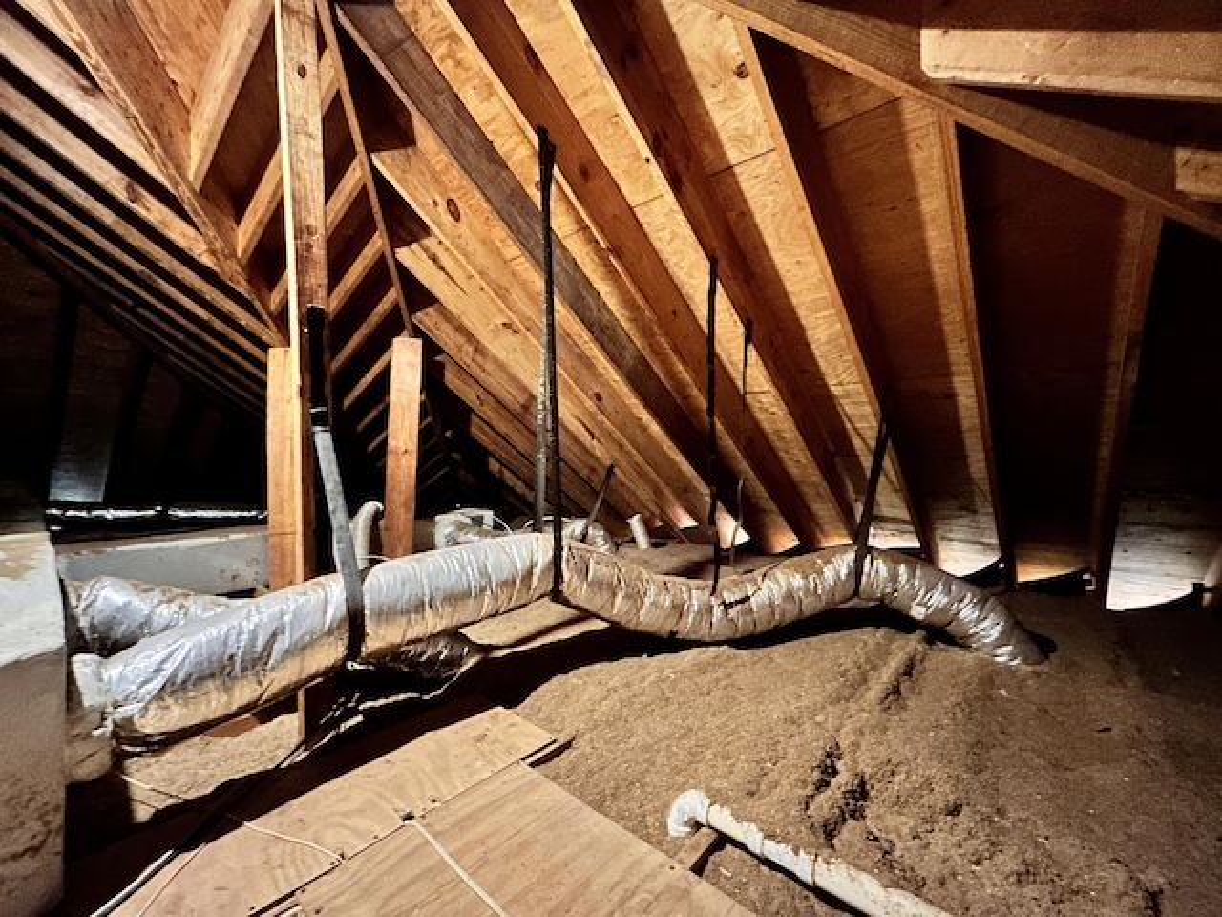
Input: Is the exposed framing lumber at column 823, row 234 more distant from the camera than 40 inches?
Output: yes
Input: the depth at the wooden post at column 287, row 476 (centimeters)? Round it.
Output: around 254 centimeters
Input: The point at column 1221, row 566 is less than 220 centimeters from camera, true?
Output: no
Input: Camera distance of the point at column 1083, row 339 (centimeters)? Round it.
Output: around 224 centimeters
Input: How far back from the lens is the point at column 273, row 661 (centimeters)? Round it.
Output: around 167 centimeters
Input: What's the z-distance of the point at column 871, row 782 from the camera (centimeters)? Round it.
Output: around 187 centimeters
